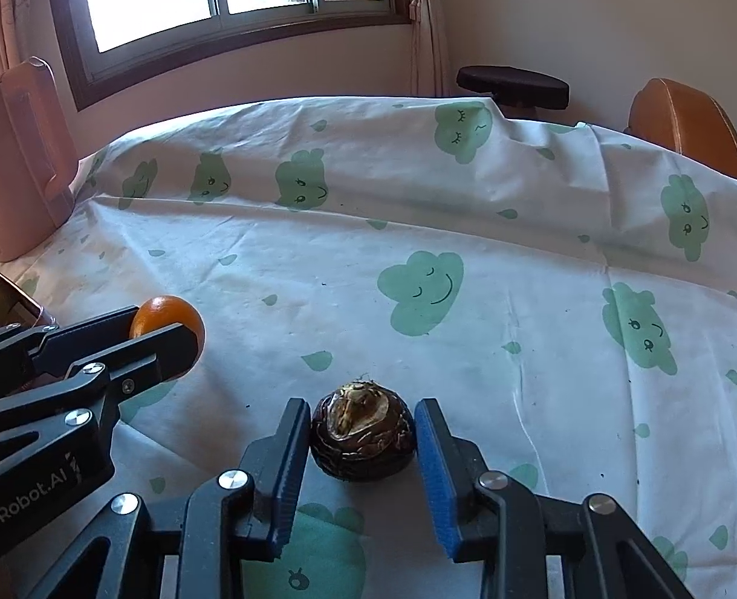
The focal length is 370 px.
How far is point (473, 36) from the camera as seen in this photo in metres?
1.790

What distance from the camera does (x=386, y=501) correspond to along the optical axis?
0.117 metres

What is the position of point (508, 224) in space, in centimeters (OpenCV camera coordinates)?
(8.9, -4.8, 22.1)

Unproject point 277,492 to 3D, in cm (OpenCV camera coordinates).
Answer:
(-2.0, 4.2, 7.2)

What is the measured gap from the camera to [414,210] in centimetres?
23.9

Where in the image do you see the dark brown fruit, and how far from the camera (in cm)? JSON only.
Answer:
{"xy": [363, 441], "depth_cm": 11.0}

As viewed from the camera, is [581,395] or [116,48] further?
[116,48]

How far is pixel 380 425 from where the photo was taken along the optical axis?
113 mm

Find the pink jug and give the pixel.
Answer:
(14, 163)

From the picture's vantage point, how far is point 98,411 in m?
0.076

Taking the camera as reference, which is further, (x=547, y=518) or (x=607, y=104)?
(x=607, y=104)

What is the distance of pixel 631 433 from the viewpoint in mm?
120

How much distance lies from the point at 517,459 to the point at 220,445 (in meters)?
0.117

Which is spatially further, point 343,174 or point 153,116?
point 153,116

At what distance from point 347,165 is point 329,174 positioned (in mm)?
14

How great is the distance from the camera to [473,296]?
0.617ft

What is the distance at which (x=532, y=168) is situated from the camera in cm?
21.4

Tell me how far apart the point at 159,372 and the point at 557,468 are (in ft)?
0.482

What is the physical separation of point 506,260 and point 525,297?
0.032 meters
